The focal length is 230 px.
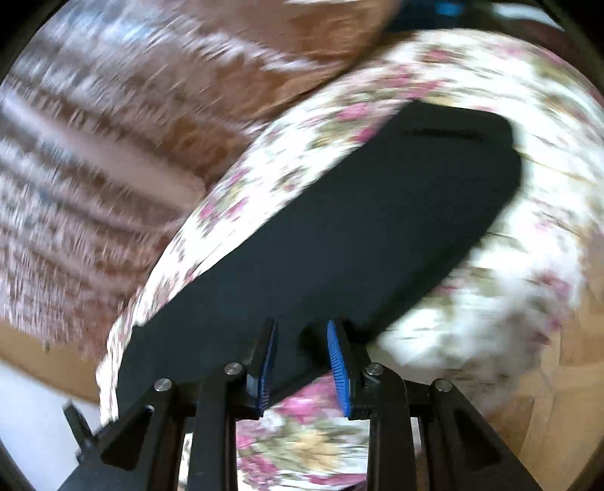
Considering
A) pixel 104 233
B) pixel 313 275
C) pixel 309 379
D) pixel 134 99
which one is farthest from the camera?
pixel 104 233

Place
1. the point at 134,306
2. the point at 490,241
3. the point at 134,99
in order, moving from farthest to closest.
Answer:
the point at 134,306 > the point at 134,99 > the point at 490,241

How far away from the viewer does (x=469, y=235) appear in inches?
4.56

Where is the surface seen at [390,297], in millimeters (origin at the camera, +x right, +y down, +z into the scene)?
(55, 21, 133)

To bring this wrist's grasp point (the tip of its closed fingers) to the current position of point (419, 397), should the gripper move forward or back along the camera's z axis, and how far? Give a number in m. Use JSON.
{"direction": "back", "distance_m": 0.067}

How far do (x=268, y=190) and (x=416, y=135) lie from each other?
9.25 inches

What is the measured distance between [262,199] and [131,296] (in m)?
0.71

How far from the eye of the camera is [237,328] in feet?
0.64

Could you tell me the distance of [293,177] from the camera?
1.038 feet

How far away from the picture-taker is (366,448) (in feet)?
0.36

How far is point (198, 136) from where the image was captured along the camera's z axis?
18.76 inches

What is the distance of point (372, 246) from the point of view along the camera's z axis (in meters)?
0.15

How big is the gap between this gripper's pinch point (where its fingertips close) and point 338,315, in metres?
0.03

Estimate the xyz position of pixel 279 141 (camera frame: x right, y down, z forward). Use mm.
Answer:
(-42, -237, 411)

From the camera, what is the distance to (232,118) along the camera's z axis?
49.9cm

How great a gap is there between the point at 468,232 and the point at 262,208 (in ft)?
0.90

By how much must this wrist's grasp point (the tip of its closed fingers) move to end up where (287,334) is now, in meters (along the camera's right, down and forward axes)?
(-0.010, 0.015, 0.033)

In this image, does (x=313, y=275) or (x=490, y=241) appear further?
(x=313, y=275)

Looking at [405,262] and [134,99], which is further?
[134,99]

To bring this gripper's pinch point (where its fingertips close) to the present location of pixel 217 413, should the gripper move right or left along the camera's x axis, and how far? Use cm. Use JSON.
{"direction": "left", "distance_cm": 2.5}

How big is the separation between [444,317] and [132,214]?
693 mm

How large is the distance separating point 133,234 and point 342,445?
72.6 cm

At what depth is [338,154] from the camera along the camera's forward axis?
0.27 m

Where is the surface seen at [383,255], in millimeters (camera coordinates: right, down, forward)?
(55, -5, 146)

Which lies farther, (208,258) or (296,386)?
(208,258)

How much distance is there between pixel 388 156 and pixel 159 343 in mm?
361

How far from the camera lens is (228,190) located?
458 millimetres
